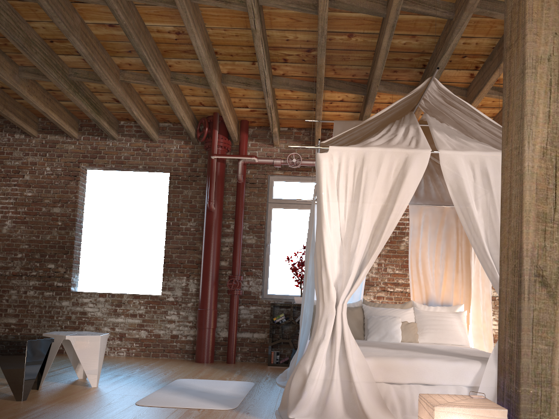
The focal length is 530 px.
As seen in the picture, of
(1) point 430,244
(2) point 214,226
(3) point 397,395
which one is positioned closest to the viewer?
(3) point 397,395

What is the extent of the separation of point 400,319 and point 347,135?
2.33 m

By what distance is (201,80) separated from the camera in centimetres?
638

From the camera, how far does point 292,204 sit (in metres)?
7.69

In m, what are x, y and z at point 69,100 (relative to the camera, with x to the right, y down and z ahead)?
(-2.78, -1.43, 7.33)

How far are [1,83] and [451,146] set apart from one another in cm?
566

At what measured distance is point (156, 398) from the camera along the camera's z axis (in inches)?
176

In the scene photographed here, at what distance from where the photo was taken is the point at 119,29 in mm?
5516

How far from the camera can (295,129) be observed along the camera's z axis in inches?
307

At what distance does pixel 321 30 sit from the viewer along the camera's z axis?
4767mm

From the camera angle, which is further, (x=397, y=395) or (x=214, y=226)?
(x=214, y=226)

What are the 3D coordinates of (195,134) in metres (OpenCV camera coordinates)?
(-1.18, -1.04, 7.63)

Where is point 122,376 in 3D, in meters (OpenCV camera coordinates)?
(-1.70, 1.81, 5.71)

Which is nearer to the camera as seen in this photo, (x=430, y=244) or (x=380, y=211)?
(x=380, y=211)

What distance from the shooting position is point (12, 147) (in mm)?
7992

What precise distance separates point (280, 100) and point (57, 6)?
9.28ft

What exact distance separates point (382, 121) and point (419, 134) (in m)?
0.33

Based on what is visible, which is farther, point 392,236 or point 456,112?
point 392,236

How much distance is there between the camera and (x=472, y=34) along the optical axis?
16.9ft

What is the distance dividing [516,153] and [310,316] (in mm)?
3604

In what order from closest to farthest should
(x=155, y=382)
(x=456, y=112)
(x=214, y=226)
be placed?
1. (x=456, y=112)
2. (x=155, y=382)
3. (x=214, y=226)

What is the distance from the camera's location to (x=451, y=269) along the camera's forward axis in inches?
240

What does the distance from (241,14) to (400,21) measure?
58.3 inches
